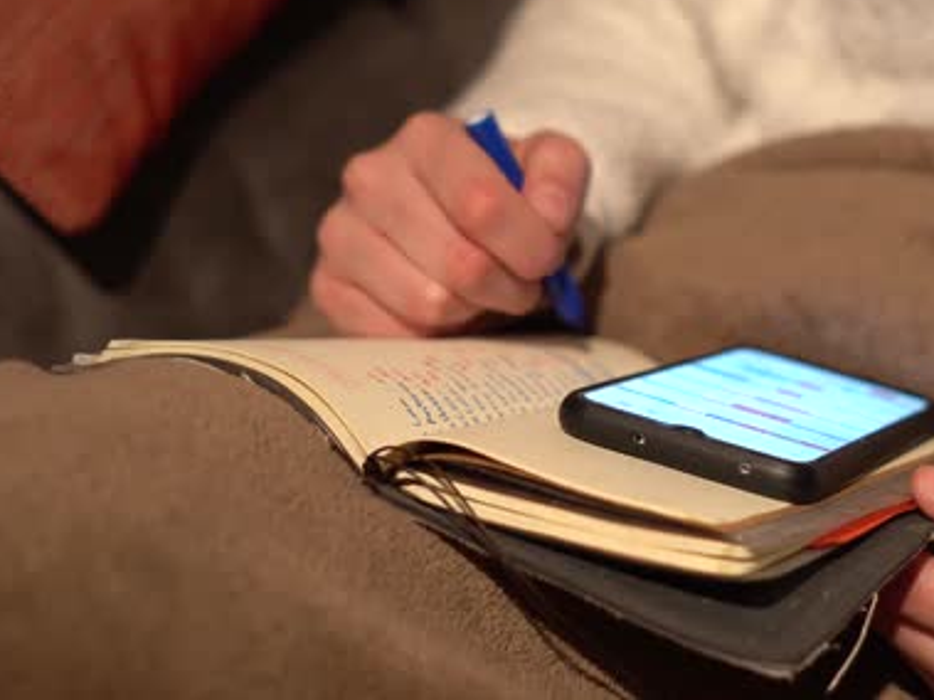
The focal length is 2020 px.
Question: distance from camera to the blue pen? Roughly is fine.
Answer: Roughly 72 centimetres.

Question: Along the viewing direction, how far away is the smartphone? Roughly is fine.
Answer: Roughly 62 centimetres.

